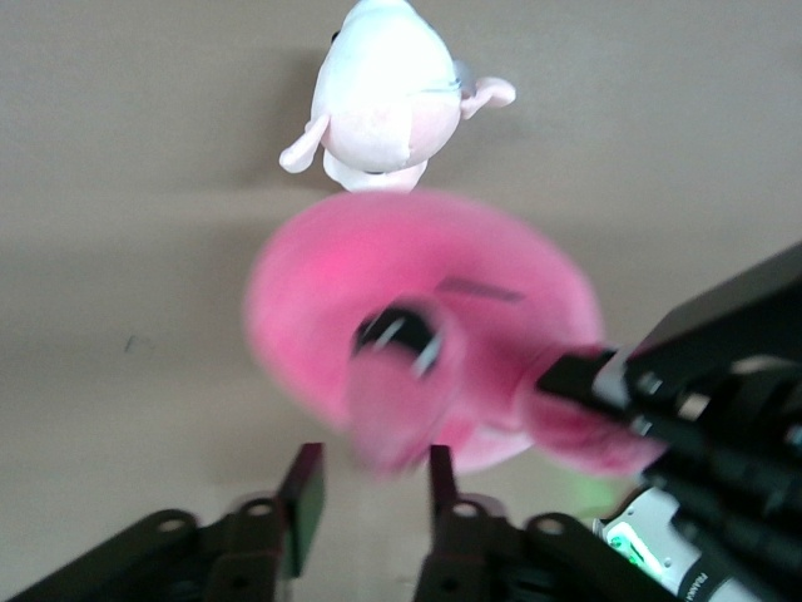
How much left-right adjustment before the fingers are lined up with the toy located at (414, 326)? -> 14 mm to the right.
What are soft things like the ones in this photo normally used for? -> They are plush toys, normally used for playing with or cuddling.
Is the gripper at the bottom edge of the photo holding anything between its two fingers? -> No, its two black fingers are apart with nothing clearly gripped between them.
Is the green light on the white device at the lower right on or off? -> It's on
